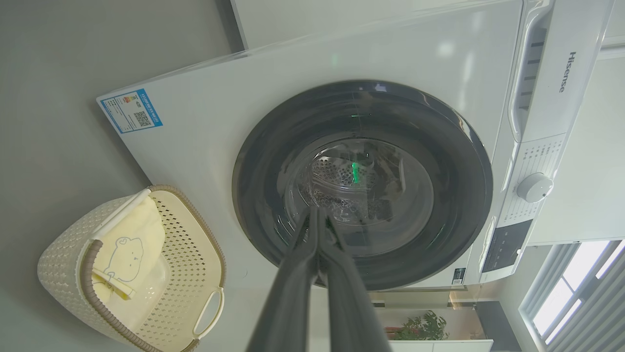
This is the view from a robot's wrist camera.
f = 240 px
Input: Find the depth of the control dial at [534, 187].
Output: 415 mm, roughly.
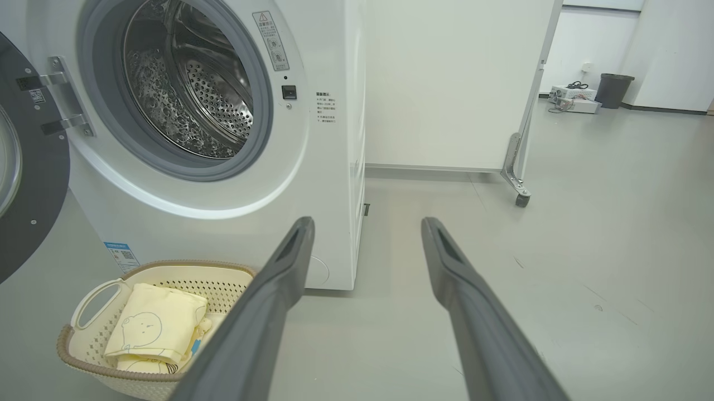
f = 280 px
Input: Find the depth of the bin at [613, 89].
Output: 2266 mm, roughly.
